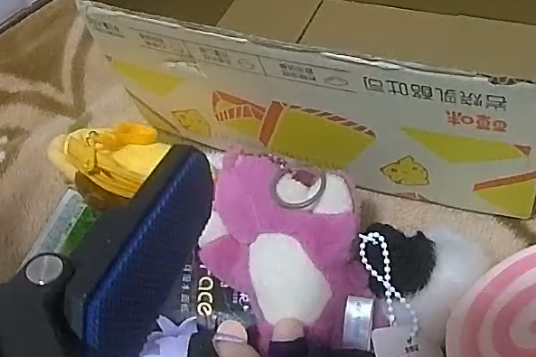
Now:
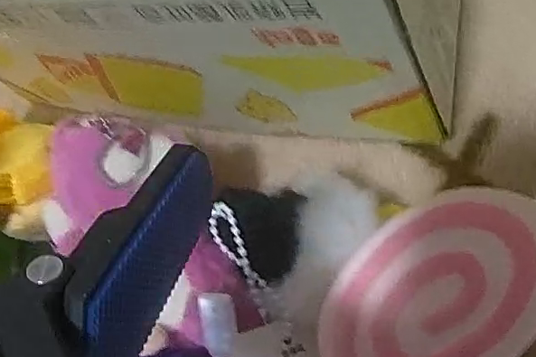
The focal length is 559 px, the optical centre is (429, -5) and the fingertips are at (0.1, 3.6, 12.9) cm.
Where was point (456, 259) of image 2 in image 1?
out of view
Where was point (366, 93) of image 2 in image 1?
[497, 170]
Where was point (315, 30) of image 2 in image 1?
[494, 118]
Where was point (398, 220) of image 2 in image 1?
[515, 256]
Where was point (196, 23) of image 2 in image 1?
[407, 98]
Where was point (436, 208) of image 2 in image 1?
out of view
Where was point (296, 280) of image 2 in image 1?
[427, 295]
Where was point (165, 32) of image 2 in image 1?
[373, 99]
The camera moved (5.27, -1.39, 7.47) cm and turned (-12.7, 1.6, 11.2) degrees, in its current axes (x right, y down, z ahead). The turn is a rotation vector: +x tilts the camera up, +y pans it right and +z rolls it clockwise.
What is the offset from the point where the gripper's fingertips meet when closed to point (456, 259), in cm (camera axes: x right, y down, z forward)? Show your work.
In image 1: out of view, so can't triangulate
Depth by eye ≈ 13.5 cm
Right of the camera ≈ 0.7 cm
Down from the camera ≈ 6.9 cm
Offset = (right, down, depth) − fingertips = (0.7, 6.9, 13.5) − (0.1, 3.6, 12.9) = (0.6, 3.3, 0.6) cm
Is that point where the fingertips would close? no
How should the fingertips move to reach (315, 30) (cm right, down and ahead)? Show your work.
In image 1: (494, 118)
Lens distortion: small
Corrected for the turn = (494, 118) rotated by (12.7, -1.6, -11.2) degrees = (487, -20)
Shift in x = 487 − 315 = 172 px
Pixels from centre = 487 − 429 = 58 px
Depth = (focal length × move right − pixels from centre × move ahead) / shift = (559 × 5.27 − 58 × 7.47) / 172 = (2945.93 − 433.26) / 172 = 2512.67 / 172 = 14.6 cm
Right of the camera = (x − centre x) × depth / focal length = (315 − 429) × 14.6 / 559 = -3.0 cm
Down from the camera = (y − centre y) × depth / focal length = (30 − (-5)) × 14.6 / 559 = 0.9 cm
Offset = (right, down, depth) − fingertips = (-3.0, 0.9, 14.6) − (0.1, 3.6, 12.9) = (-3.1, -2.7, 1.7) cm
Is that point where the fingertips would close? no
